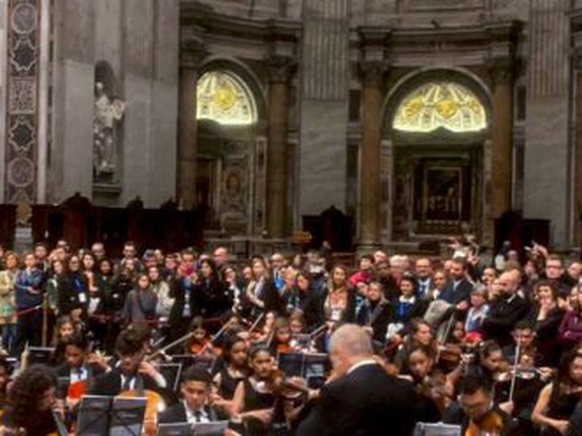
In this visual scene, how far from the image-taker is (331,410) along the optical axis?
23.2 ft

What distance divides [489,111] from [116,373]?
88.1 feet

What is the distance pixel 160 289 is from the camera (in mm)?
20616

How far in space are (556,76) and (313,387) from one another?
80.2 feet

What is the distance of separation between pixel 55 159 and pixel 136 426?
65.2 ft

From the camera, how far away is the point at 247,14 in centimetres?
3680

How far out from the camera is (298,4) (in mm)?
37241

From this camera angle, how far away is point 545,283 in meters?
14.9

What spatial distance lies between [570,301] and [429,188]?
23.3 metres

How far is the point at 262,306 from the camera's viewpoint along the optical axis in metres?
19.6

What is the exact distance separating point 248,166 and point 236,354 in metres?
26.2

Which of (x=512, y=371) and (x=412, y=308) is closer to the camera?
(x=512, y=371)

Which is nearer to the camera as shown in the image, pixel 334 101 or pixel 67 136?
pixel 67 136

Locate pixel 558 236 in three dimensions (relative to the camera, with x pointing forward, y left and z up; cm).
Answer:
(3493, -624, -43)

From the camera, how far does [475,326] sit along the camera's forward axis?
48.7ft

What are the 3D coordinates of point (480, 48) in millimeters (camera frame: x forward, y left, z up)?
(36750, -4676, 4186)

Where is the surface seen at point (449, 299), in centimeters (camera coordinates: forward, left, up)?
(1630, -173, -90)

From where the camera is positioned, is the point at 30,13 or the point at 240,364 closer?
the point at 240,364

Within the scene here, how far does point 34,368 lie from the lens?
27.8ft

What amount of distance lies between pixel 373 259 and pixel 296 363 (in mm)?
8758

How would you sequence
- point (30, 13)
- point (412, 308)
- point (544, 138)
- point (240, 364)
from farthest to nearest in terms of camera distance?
point (544, 138), point (30, 13), point (412, 308), point (240, 364)

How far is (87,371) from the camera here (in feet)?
40.6

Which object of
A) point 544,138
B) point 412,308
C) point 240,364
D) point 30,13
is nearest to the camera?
point 240,364
